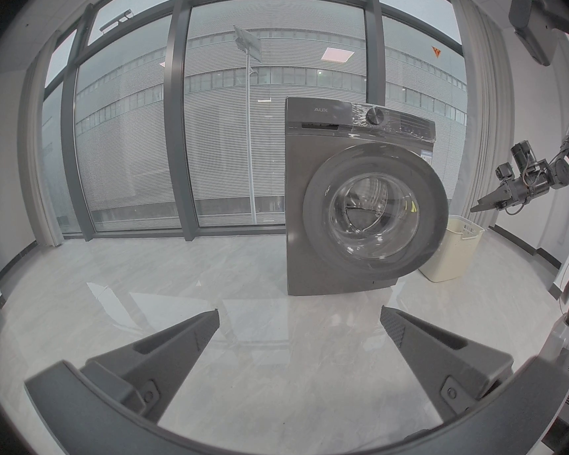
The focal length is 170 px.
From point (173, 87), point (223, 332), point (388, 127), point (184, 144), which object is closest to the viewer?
point (388, 127)

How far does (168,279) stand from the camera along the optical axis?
2.971 ft

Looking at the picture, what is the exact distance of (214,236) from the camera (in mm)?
1395

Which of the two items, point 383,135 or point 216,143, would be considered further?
point 216,143

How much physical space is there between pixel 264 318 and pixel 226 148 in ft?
3.769

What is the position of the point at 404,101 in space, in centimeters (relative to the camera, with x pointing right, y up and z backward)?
(93.4, 100.5, -96.8)

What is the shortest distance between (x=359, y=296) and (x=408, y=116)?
816 mm

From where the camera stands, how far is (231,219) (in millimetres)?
1422

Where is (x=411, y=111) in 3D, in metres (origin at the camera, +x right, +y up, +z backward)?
(1.015, 0.938, -1.000)

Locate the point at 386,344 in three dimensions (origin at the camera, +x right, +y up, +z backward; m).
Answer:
(0.396, -0.467, -0.529)

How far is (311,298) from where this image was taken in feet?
2.600

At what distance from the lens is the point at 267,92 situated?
1019 mm

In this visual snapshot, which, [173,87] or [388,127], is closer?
[388,127]

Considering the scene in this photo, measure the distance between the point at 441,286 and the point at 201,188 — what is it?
1.811 meters

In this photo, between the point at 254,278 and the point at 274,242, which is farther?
the point at 274,242

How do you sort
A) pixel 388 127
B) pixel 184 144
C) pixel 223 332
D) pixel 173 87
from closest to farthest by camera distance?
pixel 388 127 < pixel 223 332 < pixel 173 87 < pixel 184 144

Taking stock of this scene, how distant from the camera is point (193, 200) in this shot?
1335 millimetres

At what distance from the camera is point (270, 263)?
3.468 feet

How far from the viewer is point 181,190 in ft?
3.823

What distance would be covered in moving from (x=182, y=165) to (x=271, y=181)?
694 mm

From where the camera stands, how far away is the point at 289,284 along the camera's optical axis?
2.496 feet

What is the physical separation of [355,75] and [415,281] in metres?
1.490

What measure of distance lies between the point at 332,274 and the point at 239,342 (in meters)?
0.484
